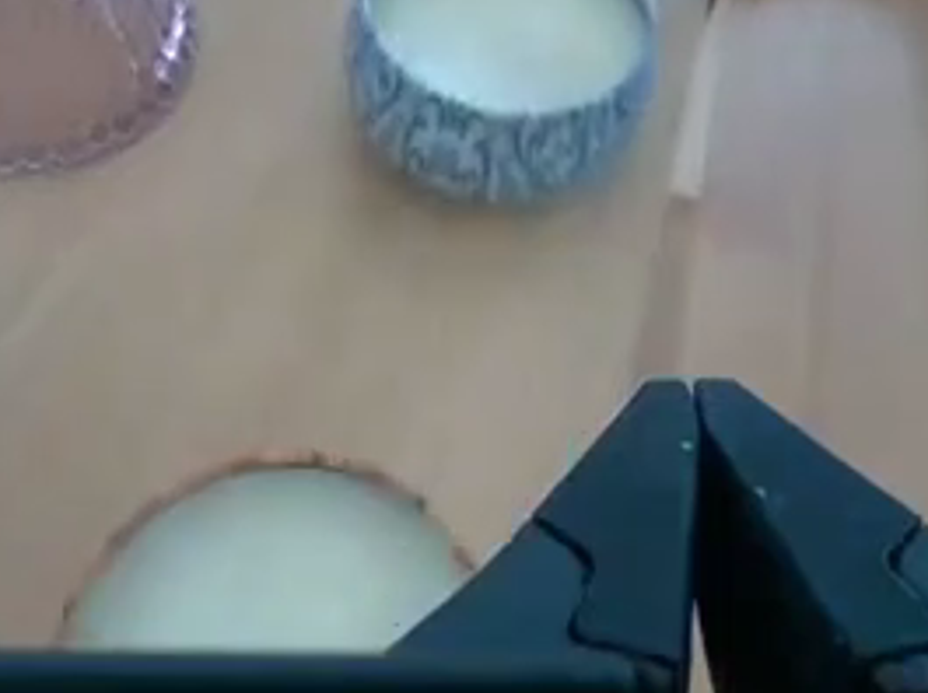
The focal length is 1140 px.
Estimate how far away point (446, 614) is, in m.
0.063
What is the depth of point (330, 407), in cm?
20.7
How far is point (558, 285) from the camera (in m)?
0.229
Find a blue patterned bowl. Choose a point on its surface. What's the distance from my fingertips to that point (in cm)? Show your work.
Where the fingertips would meet: at (683, 430), depth ≈ 11.0 cm
Blue patterned bowl: at (492, 148), depth ≈ 21.1 cm
Forward = object depth - fingertip depth = 21.1 - 11.0 = 10.1 cm
Right of the fingertips ≈ -2.6 cm
Down from the fingertips ≈ -3.5 cm
Total distance = √(forward² + right² + down²) = √(10.1² + (-2.6)² + (-3.5)²) = 11.0 cm
